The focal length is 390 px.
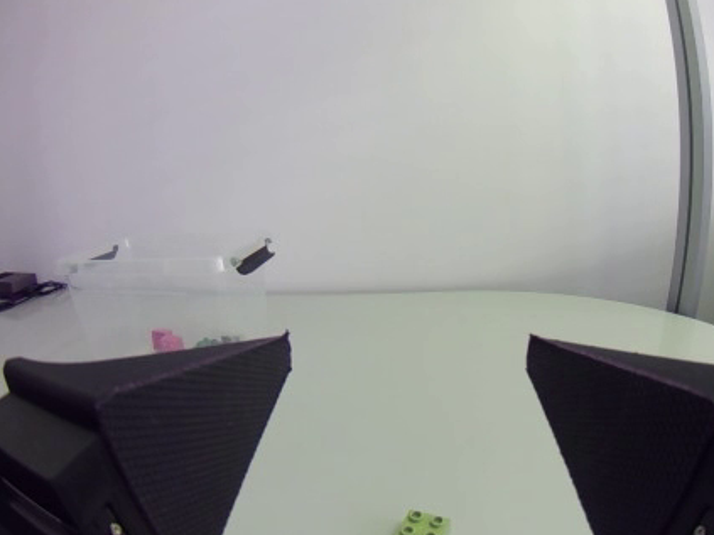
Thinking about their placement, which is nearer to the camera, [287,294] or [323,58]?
[323,58]

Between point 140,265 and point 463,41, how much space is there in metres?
0.72

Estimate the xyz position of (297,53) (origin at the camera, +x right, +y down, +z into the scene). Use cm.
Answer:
(-14.0, -45.0, 72.1)

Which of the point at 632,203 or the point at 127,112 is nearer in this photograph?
the point at 632,203

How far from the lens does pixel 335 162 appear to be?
772 mm

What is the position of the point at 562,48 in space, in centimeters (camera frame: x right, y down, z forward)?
(43.8, -48.5, 65.3)

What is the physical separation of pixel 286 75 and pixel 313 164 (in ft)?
0.68

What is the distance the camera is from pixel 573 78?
26.34 inches

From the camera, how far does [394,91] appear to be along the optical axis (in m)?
0.72

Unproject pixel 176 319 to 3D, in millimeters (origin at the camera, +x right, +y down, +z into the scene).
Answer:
(-204, 60, 396)

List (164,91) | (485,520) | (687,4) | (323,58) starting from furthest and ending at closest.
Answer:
(164,91)
(323,58)
(687,4)
(485,520)

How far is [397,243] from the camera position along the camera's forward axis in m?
0.80

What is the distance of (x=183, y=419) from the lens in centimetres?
6.8

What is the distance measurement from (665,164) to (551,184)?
33.9 cm

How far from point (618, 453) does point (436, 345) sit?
500 mm

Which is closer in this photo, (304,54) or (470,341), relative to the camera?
(470,341)

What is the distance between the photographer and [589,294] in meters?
0.79

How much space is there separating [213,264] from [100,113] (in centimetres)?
79.8

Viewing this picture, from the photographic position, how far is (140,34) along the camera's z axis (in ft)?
2.40

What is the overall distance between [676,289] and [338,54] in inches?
32.90

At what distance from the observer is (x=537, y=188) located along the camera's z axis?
29.19 inches

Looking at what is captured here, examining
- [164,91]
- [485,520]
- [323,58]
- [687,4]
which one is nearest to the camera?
[485,520]

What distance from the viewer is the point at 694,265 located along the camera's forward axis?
494mm
